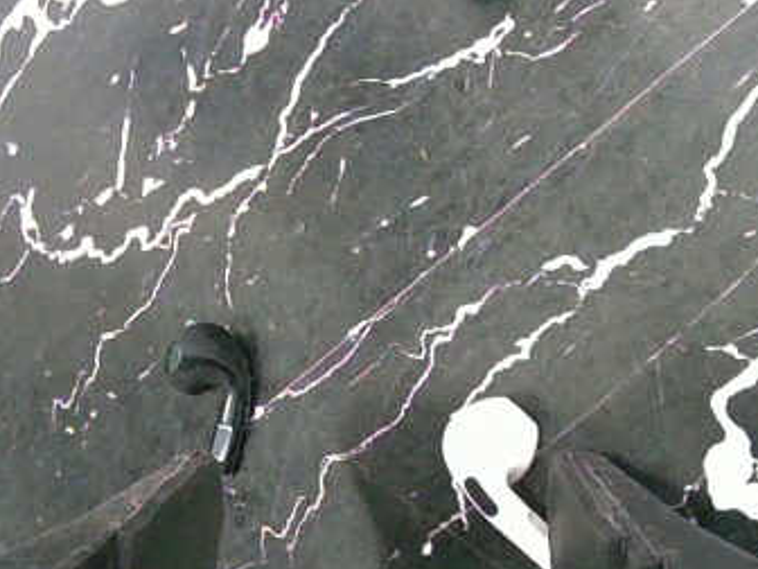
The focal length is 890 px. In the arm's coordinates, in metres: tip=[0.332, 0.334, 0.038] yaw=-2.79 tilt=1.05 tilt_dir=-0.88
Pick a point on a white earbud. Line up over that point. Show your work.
White earbud: at (488, 443)
Where the gripper would land: (440, 464)
Offset right in the picture: about 0.014 m
Offset up in the picture: about 0.004 m
Picture right, in the arm's axes = (cos(yaw), sin(yaw)) = (cos(-2.79), sin(-2.79)) = (-0.939, -0.344)
Picture up, in the arm's axes = (-sin(yaw), cos(yaw)) = (0.344, -0.939)
Move = offset right * picture right + offset up * picture up = 0.014 * (-0.939, -0.344) + 0.004 * (0.344, -0.939) = (-0.012, -0.009) m
Goal = tip + move = (0.332, 0.334) + (-0.012, -0.009) = (0.320, 0.325) m
Distance to move = sqrt((-0.012)^2 + (-0.009)^2) = 0.015 m
Lined up to begin with (within 0.02 m)? 0.015 < 0.02, so yes
